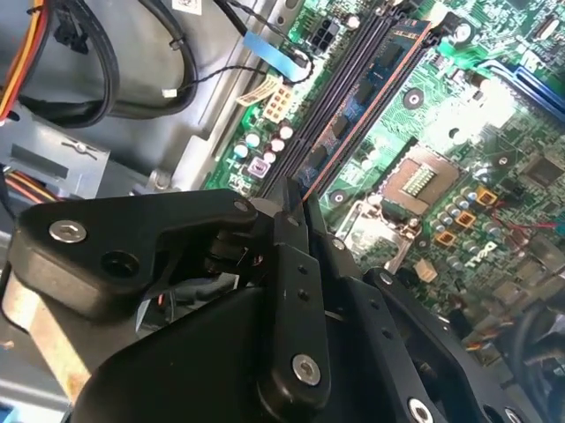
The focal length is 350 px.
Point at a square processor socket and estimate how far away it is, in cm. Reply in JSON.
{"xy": [425, 175], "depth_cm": 22.3}
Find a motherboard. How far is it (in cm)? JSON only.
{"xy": [422, 129], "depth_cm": 20.8}
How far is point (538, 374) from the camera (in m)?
0.201
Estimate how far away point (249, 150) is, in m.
0.209
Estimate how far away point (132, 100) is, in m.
0.212
